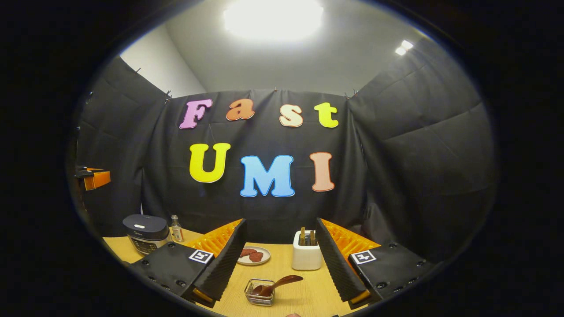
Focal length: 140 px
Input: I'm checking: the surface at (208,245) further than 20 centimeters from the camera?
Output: No
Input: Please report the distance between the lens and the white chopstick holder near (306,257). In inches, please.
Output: 15.8 inches
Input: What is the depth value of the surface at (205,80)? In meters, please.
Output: 2.246 meters
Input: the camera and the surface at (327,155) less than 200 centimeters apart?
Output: Yes
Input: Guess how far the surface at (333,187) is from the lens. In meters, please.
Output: 0.943 meters
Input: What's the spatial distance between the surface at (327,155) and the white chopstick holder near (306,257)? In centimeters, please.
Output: 78.6 centimeters
